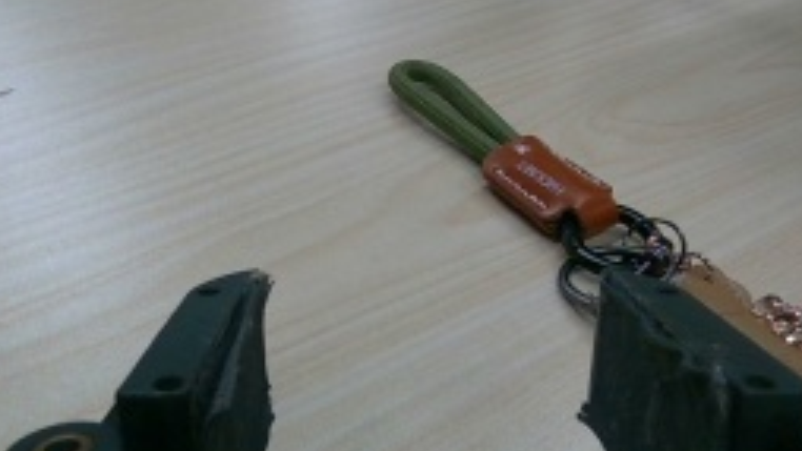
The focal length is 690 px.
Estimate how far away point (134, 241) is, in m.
0.190
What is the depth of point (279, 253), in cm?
18.7
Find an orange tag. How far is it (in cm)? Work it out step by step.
Location: (541, 184)
Edge pixels: (491, 153), (608, 229)
Apparent span = √((608 − 491)² + (229 − 153)²) = 140 px
Real span ≈ 4.1 cm
Depth = focal length × real span ÷ apparent span = 690 × 4.1 ÷ 140 = 20.2 cm
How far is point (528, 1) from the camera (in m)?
0.321
